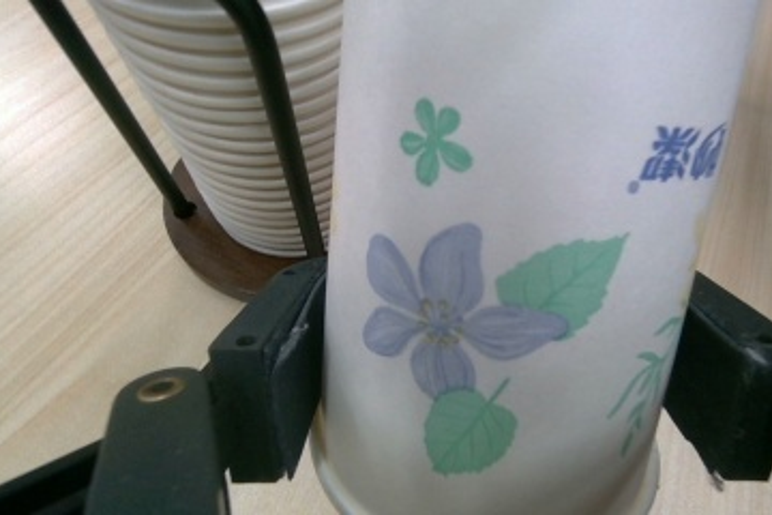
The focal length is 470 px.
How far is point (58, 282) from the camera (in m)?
0.18
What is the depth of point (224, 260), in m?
0.18
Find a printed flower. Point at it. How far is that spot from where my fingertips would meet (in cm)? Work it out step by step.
Where the fingertips would meet: pixel (477, 288), depth ≈ 11.4 cm
Printed flower: pixel (432, 316), depth ≈ 5.6 cm
Forward = object depth - fingertip depth = 5.6 - 11.4 = -5.8 cm
Right of the fingertips ≈ -1.0 cm
Down from the fingertips ≈ 0.0 cm
Distance = √(forward² + right² + down²) = √((-5.8)² + (-1.0)² + 0.0²) = 5.9 cm
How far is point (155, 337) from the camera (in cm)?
17.2
